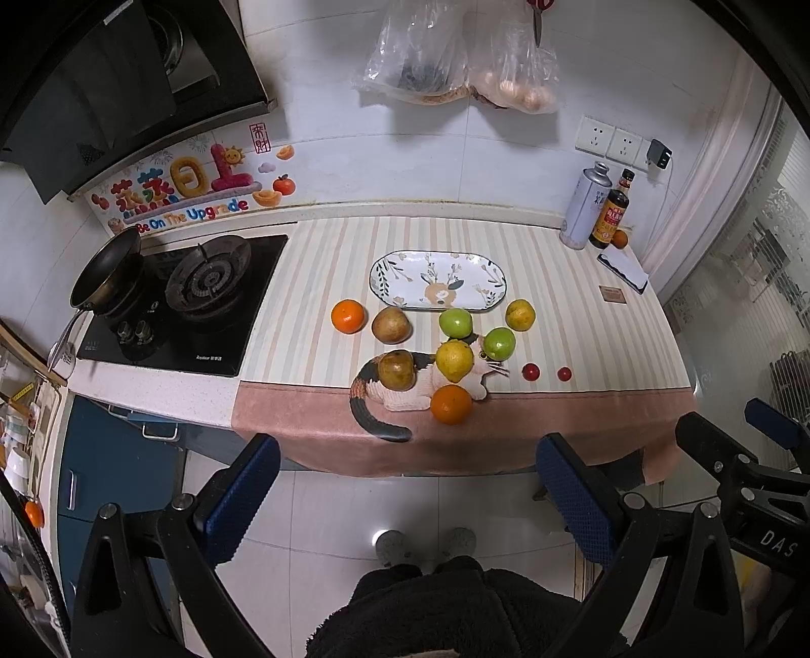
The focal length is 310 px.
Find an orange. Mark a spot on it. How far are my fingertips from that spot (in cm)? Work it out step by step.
Where the fingertips would meet: pixel (406, 425), depth ≈ 13.1 cm
Orange: pixel (451, 403), depth ≈ 46.0 cm
Ahead = object depth − fingertip depth = 46.0 − 13.1 = 32.9 cm
Right of the fingertips ≈ 6.7 cm
Down from the fingertips ≈ 5.4 cm
Straight-line distance = √(ahead² + right² + down²) = √(32.9² + 6.7² + 5.4²) = 34.0 cm
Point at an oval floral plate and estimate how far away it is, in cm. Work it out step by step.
Pixel: (409, 279)
Edge pixels: (369, 278), (506, 283)
Size in pixels = √((506 − 369)² + (283 − 278)²) = 137 px
Real size ≈ 28.0 cm
Distance from the camera = focal length × real size ÷ size in pixels = 310 × 28.0 ÷ 137 = 63.4 cm
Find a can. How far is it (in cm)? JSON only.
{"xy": [595, 186], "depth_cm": 54.3}
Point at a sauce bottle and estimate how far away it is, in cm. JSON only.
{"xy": [617, 202], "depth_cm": 58.6}
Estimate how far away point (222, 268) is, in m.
0.646
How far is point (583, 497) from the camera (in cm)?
7.4
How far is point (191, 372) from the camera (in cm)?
52.8
